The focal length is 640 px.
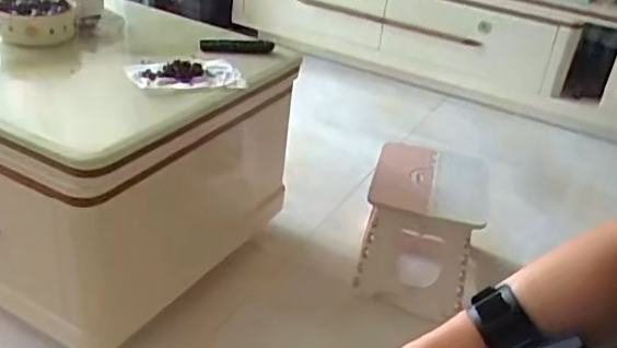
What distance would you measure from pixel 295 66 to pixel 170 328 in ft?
1.746

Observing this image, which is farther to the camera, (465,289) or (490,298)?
(465,289)

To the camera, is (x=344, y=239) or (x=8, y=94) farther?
(x=344, y=239)

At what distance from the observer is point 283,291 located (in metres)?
1.299

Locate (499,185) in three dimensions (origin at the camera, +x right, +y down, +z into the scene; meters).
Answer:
(0.481, 0.029, 1.620)

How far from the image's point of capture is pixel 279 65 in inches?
46.84

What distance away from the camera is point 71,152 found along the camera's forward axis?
0.853 meters

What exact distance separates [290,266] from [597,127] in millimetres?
1033

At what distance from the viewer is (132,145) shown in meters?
0.891

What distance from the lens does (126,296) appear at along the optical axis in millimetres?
1467

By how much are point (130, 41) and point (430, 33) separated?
38.75 inches

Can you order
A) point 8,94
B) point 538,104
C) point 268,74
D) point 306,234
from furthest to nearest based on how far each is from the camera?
point 538,104
point 306,234
point 268,74
point 8,94

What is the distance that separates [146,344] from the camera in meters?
1.061

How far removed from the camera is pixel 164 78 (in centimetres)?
104.8

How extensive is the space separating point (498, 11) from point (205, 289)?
119.1 cm

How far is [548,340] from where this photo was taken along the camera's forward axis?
444mm

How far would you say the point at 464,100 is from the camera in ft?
6.410

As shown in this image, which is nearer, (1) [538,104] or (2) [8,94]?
(2) [8,94]

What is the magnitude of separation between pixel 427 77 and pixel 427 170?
0.806 metres

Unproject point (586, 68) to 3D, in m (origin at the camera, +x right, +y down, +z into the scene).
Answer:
(0.824, -0.313, 1.903)

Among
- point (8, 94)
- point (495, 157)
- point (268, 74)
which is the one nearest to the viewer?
point (8, 94)

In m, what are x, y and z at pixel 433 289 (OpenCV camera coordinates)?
(0.237, 0.218, 1.216)

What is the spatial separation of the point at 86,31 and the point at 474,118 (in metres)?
1.115
